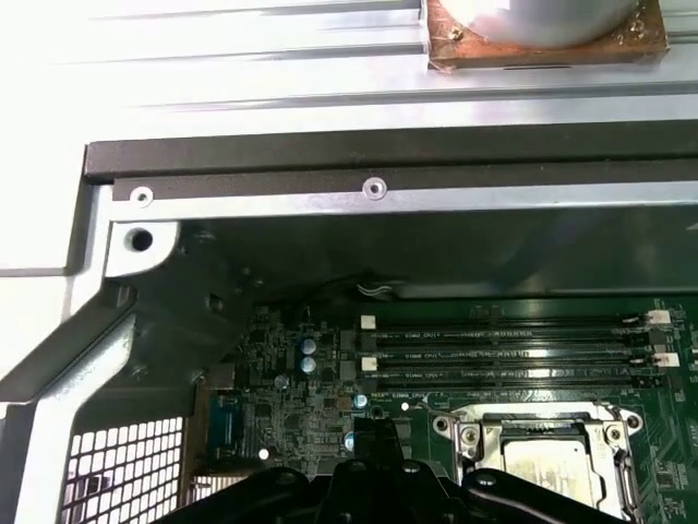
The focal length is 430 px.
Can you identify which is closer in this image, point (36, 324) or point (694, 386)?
point (36, 324)

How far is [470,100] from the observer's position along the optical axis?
289 mm

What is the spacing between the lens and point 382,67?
29.9 centimetres

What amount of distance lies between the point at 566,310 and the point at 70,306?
22.2 centimetres

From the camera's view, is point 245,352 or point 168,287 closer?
point 168,287

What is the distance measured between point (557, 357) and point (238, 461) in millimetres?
170

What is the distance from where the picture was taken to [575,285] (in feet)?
0.693

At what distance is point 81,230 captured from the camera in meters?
0.093

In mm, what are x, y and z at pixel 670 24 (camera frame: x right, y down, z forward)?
(220, -166, 293)

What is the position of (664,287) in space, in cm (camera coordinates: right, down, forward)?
(16.1, 1.1, 21.8)

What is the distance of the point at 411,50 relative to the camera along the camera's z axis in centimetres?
30.1

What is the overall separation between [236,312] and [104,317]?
0.256 ft

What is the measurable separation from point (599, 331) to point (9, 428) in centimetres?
24.2

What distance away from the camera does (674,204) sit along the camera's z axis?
0.285 feet

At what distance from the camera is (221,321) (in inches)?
6.27

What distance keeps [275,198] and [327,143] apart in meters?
0.016

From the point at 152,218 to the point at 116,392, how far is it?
0.064 m

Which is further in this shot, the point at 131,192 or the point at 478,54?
the point at 478,54

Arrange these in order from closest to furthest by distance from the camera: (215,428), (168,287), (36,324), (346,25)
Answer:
(36,324)
(168,287)
(215,428)
(346,25)

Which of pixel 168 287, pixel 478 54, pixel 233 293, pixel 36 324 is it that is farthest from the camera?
pixel 478 54

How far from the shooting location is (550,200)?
3.46 inches

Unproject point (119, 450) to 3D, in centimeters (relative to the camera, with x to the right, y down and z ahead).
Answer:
(-7.5, 6.0, 14.0)

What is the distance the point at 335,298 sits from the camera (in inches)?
9.16
